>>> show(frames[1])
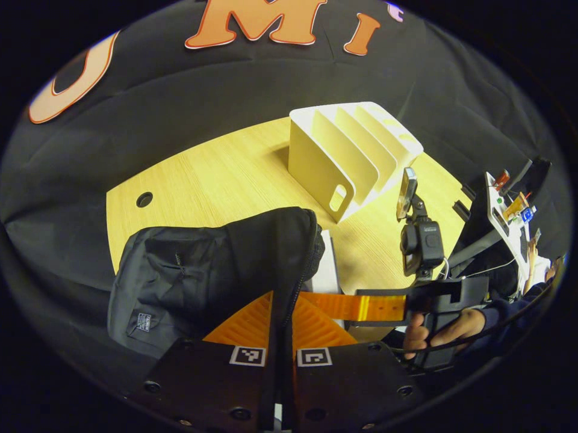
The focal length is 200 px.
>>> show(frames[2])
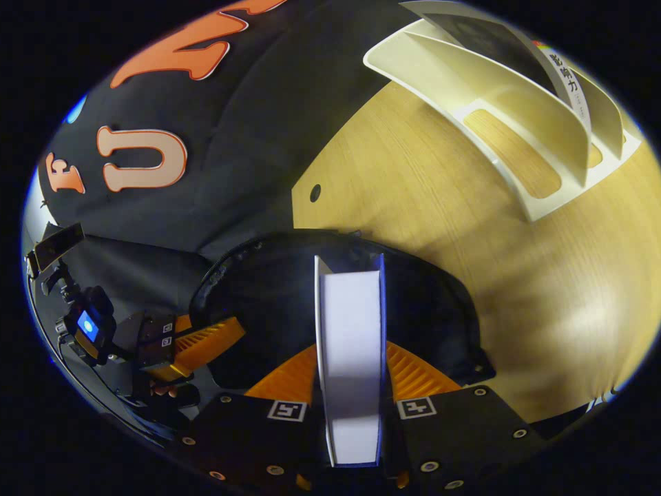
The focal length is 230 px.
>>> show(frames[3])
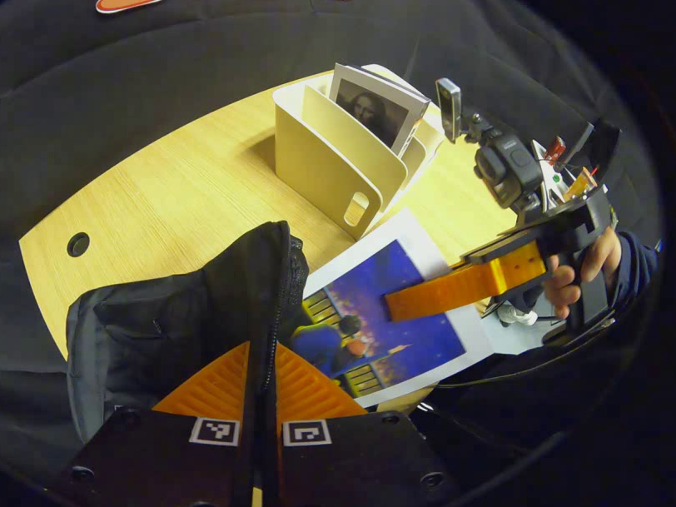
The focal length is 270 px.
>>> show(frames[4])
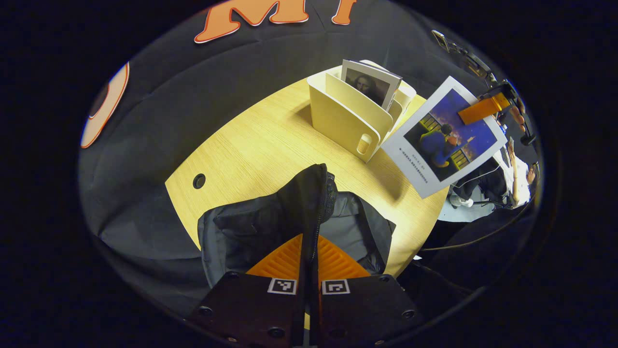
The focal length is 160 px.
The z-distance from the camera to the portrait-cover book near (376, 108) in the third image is 34 cm.
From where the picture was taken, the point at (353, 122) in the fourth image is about 30 cm away.
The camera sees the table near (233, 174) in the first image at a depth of 45 cm.
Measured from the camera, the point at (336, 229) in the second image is 50 cm away.
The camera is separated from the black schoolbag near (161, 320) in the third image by 26 cm.
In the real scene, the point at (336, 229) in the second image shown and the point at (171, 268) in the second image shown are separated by 72 cm, point to point.
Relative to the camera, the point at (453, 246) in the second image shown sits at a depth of 26 cm.
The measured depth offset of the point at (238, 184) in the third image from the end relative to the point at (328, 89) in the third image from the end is 26 cm.
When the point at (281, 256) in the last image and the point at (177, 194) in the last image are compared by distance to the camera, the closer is the point at (281, 256) in the last image.
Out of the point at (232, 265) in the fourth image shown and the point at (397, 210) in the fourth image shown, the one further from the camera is the point at (397, 210) in the fourth image shown.
